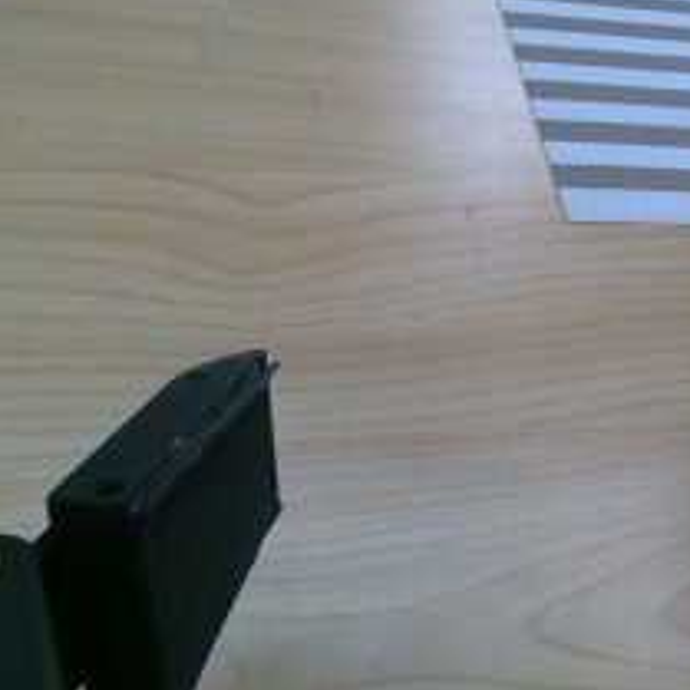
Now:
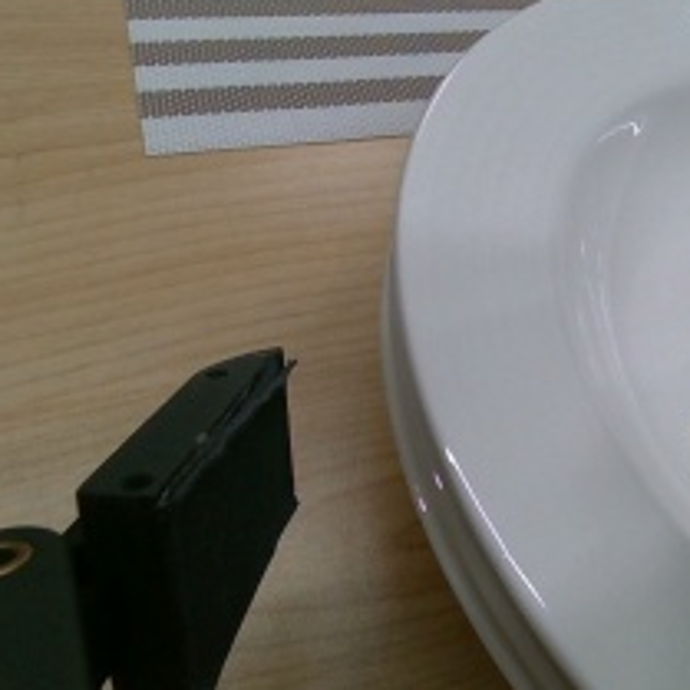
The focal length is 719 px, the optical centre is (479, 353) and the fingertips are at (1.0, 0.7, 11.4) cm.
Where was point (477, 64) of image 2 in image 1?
out of view
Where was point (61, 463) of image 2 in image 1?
[546, 484]
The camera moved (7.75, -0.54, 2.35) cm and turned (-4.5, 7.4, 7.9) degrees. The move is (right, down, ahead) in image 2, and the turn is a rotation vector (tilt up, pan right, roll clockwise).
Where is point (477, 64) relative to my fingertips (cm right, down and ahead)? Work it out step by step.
Match in image 1: out of view, so can't triangulate
Depth ≈ 14.0 cm
Right of the camera = (x - centre x) * depth / focal length = (477 - 479) * 14.0 / 719 = 0.0 cm
Down from the camera = (y - centre y) * depth / focal length = (64 - 353) * 14.0 / 719 = -5.6 cm
From the fingertips = (right, down, depth) - fingertips = (0.0, -5.6, 14.0) - (1.0, 0.7, 11.4) = (-1.0, -6.3, 2.6) cm
If I closed now, would that point be between the fingertips? no
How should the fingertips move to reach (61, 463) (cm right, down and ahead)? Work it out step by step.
Match in image 1: (546, 484)
Lens distortion: small
Without the rotation = (546, 484) rotated by (4.5, -7.4, -7.9) degrees = (466, 422)
Disparity in x = 466 - 61 = 405 px
Pixels from centre = 466 - 479 = -13 px
Depth = (focal length * move right - pixels from centre * move ahead) / disparity = (719 * 7.75 - (-13) * 2.35) / 405 = (5572.25 - (-30.55)) / 405 = 5602.8 / 405 = 13.8 cm
Right of the camera = (x - centre x) * depth / focal length = (61 - 479) * 13.8 / 719 = -8.0 cm
Down from the camera = (y - centre y) * depth / focal length = (463 - 353) * 13.8 / 719 = 2.1 cm
From the fingertips = (right, down, depth) - fingertips = (-8.0, 2.1, 13.8) - (1.0, 0.7, 11.4) = (-9.0, 1.4, 2.4) cm
If I closed now, would that point be between the fingertips? no
